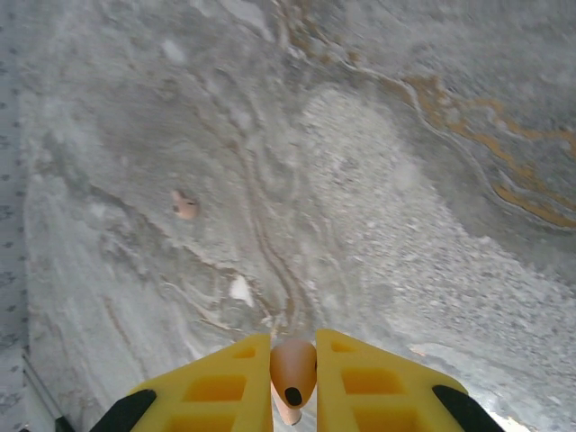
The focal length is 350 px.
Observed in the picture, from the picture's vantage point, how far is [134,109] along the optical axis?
299 mm

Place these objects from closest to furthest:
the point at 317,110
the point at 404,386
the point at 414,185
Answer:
the point at 404,386 < the point at 414,185 < the point at 317,110

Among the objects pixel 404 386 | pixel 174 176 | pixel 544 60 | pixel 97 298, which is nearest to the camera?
pixel 404 386

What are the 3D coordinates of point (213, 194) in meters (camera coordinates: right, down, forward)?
(-0.051, -0.014, 0.236)

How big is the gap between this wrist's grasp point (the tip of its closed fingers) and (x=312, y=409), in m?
0.121

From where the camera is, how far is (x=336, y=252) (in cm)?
17.5

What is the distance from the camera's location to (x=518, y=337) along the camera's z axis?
125 millimetres

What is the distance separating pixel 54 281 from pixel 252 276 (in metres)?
0.406

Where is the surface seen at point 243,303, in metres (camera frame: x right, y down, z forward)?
(-0.029, 0.055, 0.223)

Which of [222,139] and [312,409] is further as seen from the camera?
[222,139]

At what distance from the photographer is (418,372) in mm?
68

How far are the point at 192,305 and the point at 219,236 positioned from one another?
65mm

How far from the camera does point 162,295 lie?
28.9cm

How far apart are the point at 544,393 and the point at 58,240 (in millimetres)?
519

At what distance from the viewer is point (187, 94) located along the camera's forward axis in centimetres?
24.7

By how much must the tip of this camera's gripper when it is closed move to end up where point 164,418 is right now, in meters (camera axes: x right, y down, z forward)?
(-0.022, -0.002, -0.036)

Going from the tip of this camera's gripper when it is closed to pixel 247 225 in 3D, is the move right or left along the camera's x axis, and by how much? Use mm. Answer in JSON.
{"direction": "left", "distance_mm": 26}

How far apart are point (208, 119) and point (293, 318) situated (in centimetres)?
13.9

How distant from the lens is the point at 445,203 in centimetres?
13.9

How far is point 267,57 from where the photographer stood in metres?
0.195

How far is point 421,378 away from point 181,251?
0.227 m

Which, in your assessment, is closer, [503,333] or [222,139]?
[503,333]

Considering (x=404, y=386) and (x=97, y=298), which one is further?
(x=97, y=298)

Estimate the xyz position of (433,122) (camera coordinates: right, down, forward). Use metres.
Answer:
(0.058, -0.037, 0.140)

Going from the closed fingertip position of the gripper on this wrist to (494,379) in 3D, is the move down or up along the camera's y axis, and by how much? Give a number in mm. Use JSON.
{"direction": "down", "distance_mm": 26}

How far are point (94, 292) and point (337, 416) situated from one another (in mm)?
406

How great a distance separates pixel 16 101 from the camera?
578 millimetres
